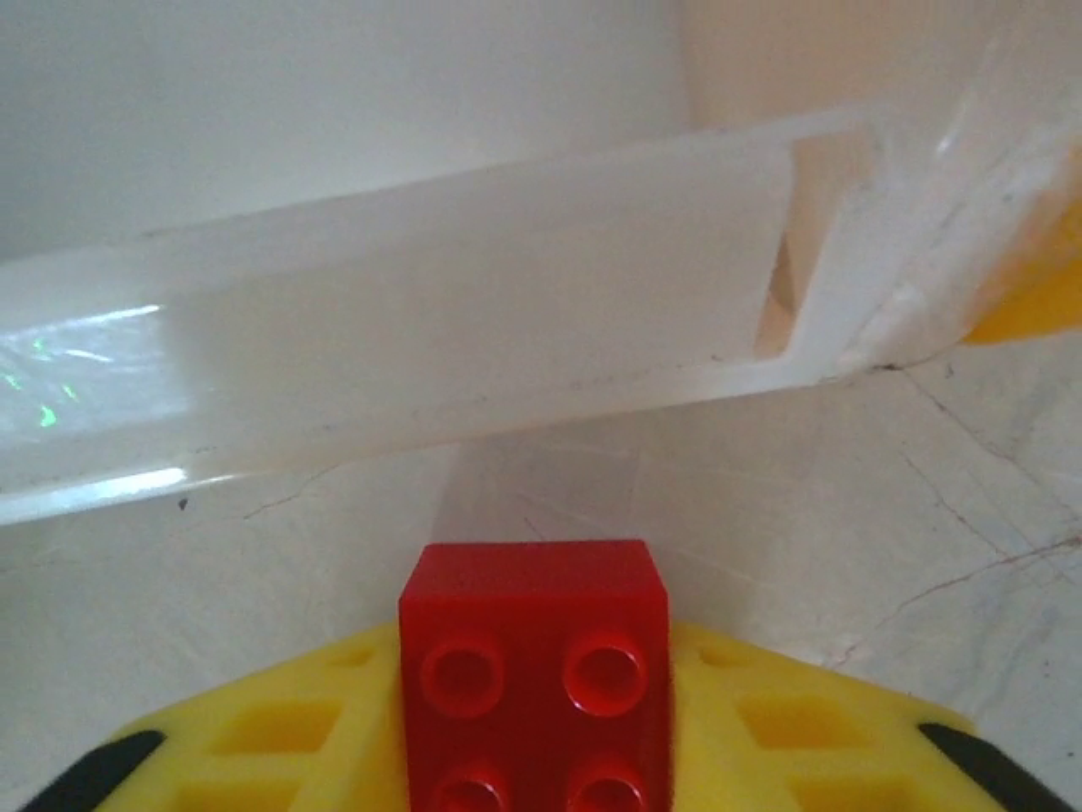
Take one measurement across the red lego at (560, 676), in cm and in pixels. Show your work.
Actual size ≈ 3.1 cm
Endpoints: (403, 676), (668, 676)
Size in the image = 668 - 403 = 265 px
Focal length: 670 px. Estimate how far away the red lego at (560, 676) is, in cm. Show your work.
Distance = focal length · actual size / size in the image = 670 · 3.1 / 265 = 7.8 cm
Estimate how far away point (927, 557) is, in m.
0.094
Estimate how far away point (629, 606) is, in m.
0.077
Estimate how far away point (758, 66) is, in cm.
8.3
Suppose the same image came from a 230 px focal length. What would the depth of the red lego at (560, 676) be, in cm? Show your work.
Distance = focal length · actual size / size in the image = 230 · 3.1 / 265 = 2.7 cm
